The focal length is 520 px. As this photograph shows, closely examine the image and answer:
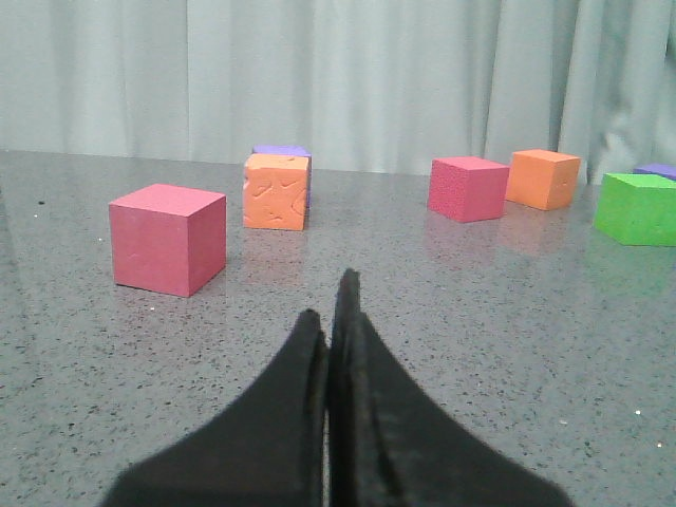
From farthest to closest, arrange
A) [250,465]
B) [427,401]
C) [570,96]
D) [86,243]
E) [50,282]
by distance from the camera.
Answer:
[570,96] > [86,243] > [50,282] > [427,401] > [250,465]

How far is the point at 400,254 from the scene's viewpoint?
1.536ft

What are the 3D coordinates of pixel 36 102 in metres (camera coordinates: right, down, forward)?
(-0.446, -0.187, 0.770)

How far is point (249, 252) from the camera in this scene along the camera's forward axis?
450 millimetres

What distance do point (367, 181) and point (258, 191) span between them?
0.855 feet

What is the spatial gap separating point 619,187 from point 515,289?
0.214 meters

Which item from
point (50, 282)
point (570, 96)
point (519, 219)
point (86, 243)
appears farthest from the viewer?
point (570, 96)

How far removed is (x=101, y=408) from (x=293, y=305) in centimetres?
14.1

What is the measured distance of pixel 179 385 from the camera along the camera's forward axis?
0.899 feet

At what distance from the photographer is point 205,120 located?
2.520 ft

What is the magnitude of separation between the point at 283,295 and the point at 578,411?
0.202 m

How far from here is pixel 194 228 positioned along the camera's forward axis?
35.9cm

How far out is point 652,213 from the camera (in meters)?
0.520

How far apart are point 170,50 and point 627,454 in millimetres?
721

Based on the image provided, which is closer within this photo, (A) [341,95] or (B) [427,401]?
(B) [427,401]

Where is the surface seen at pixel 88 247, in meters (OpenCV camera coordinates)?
(-0.212, 0.015, 0.442)

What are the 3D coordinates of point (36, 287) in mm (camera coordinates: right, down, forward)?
(-213, 41, 368)

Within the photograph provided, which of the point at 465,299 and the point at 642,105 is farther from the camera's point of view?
the point at 642,105

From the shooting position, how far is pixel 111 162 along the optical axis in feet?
2.458

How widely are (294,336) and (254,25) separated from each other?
2.322 feet

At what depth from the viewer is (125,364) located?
0.946 feet

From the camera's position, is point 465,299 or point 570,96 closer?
point 465,299

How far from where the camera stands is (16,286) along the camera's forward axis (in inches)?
14.50
